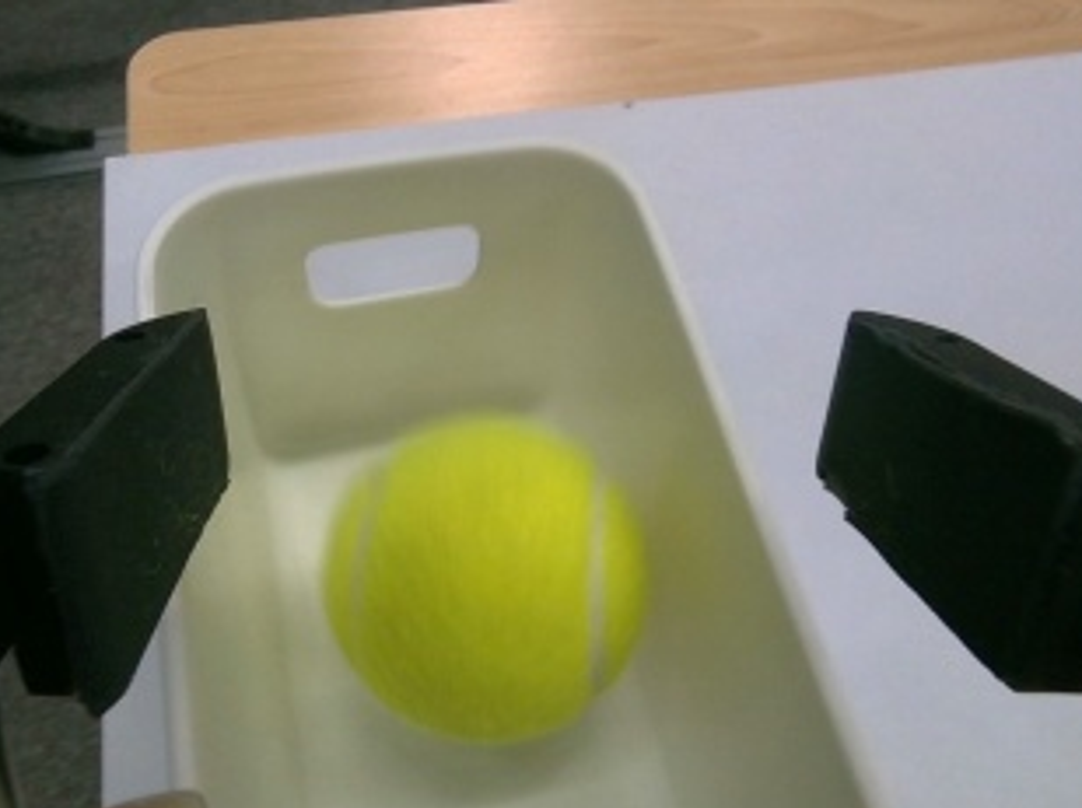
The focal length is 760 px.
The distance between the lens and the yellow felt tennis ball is 15.0 cm.
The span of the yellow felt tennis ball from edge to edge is 6.8 cm.
